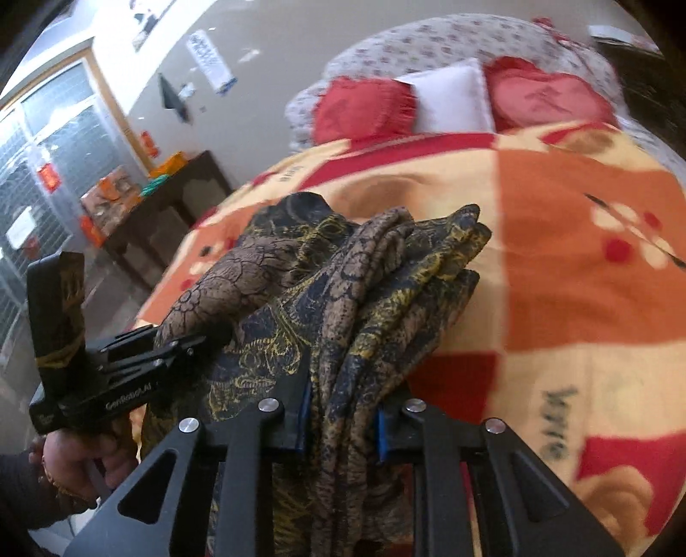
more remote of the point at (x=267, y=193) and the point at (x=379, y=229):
the point at (x=267, y=193)
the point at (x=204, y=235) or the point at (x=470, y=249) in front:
the point at (x=470, y=249)
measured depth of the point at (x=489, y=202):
21.5 centimetres
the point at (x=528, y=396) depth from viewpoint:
13.5 centimetres
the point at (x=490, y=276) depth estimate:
18.8 centimetres
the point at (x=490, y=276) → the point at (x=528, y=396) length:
9.9 centimetres
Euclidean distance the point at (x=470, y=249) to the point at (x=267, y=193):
43.4 centimetres
